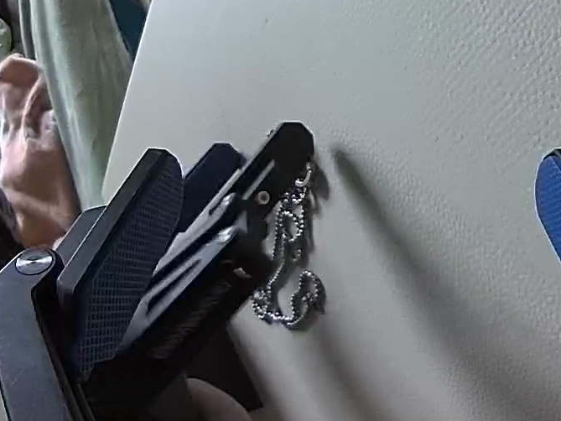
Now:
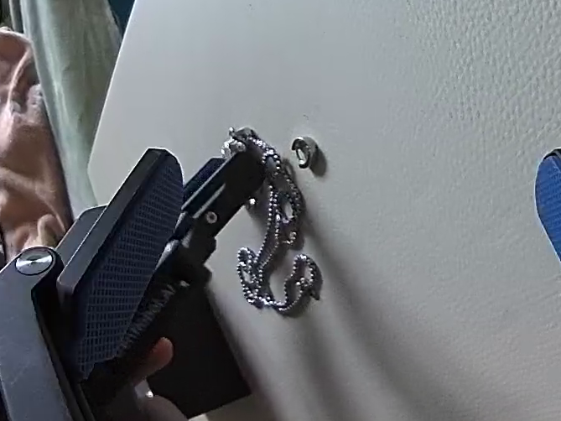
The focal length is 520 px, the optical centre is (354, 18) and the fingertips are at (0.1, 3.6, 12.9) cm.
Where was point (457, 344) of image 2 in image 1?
[457, 348]
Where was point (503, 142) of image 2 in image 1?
[486, 161]
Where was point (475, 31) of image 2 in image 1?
[455, 60]
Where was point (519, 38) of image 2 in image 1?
[496, 66]
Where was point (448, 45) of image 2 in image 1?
[432, 73]
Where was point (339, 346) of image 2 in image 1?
[345, 355]
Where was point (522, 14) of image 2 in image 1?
[498, 43]
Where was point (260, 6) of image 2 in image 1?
[261, 34]
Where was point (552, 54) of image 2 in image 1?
[526, 81]
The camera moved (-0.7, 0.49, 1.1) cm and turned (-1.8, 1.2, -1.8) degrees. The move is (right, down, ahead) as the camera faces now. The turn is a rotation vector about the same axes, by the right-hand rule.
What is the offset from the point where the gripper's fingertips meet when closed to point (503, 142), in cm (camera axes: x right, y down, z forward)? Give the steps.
Same point in image 1: (486, 161)
Lens distortion: small
Corrected for the turn = (486, 161) rotated by (1.8, -1.2, 1.8) degrees = (469, 147)
Shift in x = 469 - 503 = -34 px
Pixels from centre = 469 - 354 = 115 px
Depth = (focal length × move right - pixels from centre × move ahead) / shift = (520 × (-0.7) - 115 × 1.1) / (-34) = (-364 - 126.5) / (-34) = -490.5 / (-34) = 14.4 cm
Right of the camera ≈ 4.3 cm
Down from the camera ≈ 3.6 cm
From the fingertips = (right, down, depth) - fingertips = (4.3, 3.6, 14.4) - (0.1, 3.6, 12.9) = (4.2, 0.0, 1.5) cm
Would the fingertips close on that exact spot? maybe
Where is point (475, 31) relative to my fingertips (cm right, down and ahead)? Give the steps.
Same point in image 1: (455, 60)
Lens distortion: small
Corrected for the turn = (455, 60) rotated by (1.8, -1.2, 1.8) degrees = (442, 46)
Shift in x = 442 - 475 = -33 px
Pixels from centre = 442 - 354 = 88 px
Depth = (focal length × move right - pixels from centre × move ahead) / shift = (520 × (-0.7) - 88 × 1.1) / (-33) = (-364 - 96.8) / (-33) = -460.8 / (-33) = 14.0 cm
Right of the camera = (x - centre x) × depth / focal length = (475 - 354) × 14.0 / 520 = 3.3 cm
Down from the camera = (y - centre y) × depth / focal length = (31 - 18) × 14.0 / 520 = 0.3 cm
From the fingertips = (right, down, depth) - fingertips = (3.3, 0.3, 14.0) - (0.1, 3.6, 12.9) = (3.2, -3.3, 1.1) cm
Would the fingertips close on that exact spot? no
